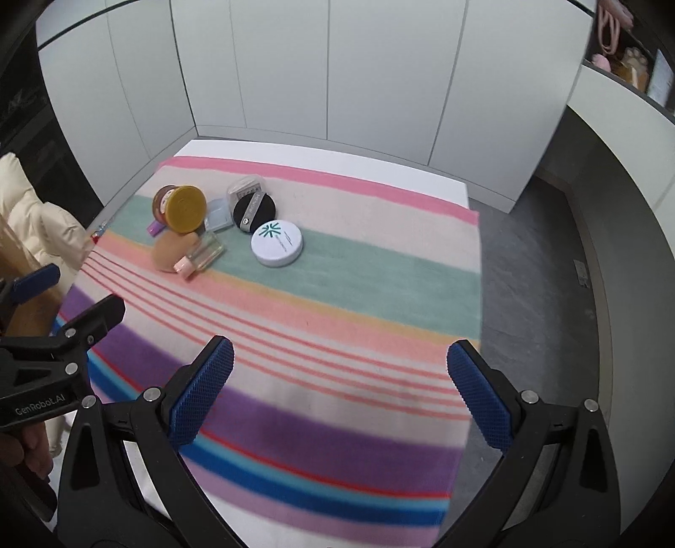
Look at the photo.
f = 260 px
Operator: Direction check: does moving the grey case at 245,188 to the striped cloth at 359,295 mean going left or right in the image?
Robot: right
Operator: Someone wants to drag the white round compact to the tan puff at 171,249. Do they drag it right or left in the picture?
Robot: left
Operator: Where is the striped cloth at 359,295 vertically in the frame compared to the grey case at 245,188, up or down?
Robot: down
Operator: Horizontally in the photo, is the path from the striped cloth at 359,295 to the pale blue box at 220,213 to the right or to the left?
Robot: left
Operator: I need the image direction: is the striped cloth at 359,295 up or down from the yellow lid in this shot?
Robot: down
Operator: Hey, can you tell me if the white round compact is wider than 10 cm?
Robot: no
